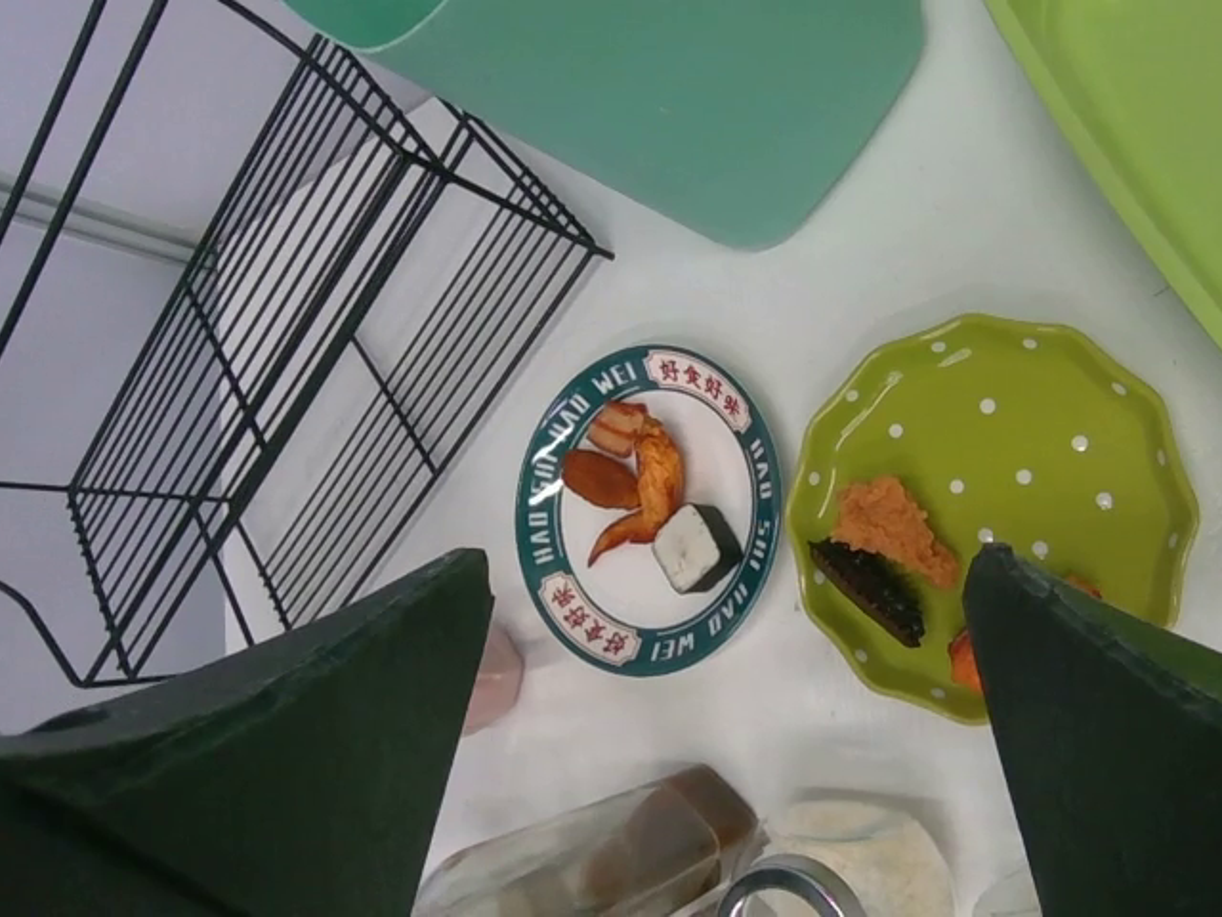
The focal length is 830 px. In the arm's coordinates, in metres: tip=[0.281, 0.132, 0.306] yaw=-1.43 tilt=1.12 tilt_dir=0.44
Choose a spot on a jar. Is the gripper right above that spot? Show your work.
Jar: at (848, 864)
Where the gripper would land: (1052, 582)
Gap right in the picture ≈ -0.072 m
Gap up in the picture ≈ -0.118 m
Picture right, in the arm's axes = (cos(yaw), sin(yaw)) = (cos(-1.43), sin(-1.43)) = (0.140, -0.990)
Picture up, in the arm's axes = (-sin(yaw), cos(yaw)) = (0.990, 0.140)
Move = gap right × picture right + gap up × picture up = -0.072 × (0.140, -0.990) + (-0.118) × (0.990, 0.140) = (-0.127, 0.055) m
Target = tip + move = (0.281, 0.132) + (-0.127, 0.055) = (0.154, 0.187) m
Length of the move = √((-0.127)² + 0.055²) = 0.138 m
Lined up (within 0.02 m)? 0.138 ≥ 0.02, so no
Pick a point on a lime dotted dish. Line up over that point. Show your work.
Lime dotted dish: at (988, 409)
Where the gripper would land: (1052, 582)
Gap right in the picture ≈ -0.024 m
Gap up in the picture ≈ 0.086 m
Picture right, in the arm's axes = (cos(yaw), sin(yaw)) = (cos(-1.43), sin(-1.43)) = (0.140, -0.990)
Picture up, in the arm's axes = (-sin(yaw), cos(yaw)) = (0.990, 0.140)
Move = gap right × picture right + gap up × picture up = -0.024 × (0.140, -0.990) + 0.086 × (0.990, 0.140) = (0.082, 0.036) m
Target = tip + move = (0.281, 0.132) + (0.082, 0.036) = (0.363, 0.168) m
Length of the move = √(0.082² + 0.036²) = 0.090 m
Lined up to begin with (within 0.02 m)? 0.090 ≥ 0.02, so no
